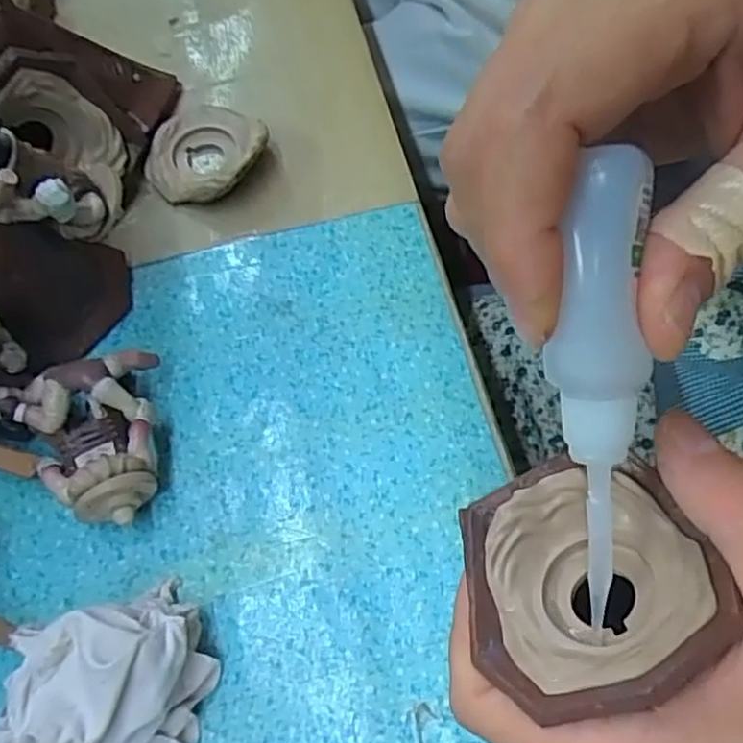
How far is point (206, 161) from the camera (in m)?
0.298
